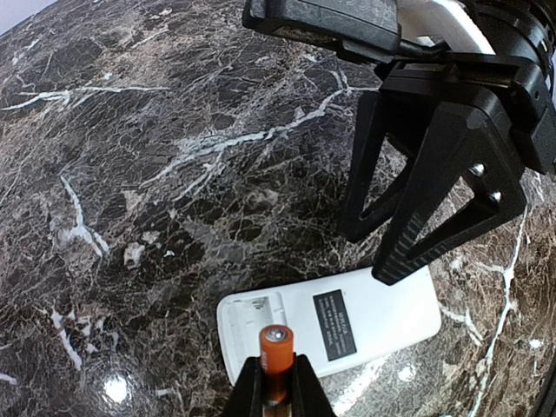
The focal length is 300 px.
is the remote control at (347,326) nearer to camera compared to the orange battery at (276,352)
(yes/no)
No
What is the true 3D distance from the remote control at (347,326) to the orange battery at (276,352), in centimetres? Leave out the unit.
8.5
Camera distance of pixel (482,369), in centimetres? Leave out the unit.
16.3
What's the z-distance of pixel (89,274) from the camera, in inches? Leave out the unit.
6.1
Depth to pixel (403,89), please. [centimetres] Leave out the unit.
11.9
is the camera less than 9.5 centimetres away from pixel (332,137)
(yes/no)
No
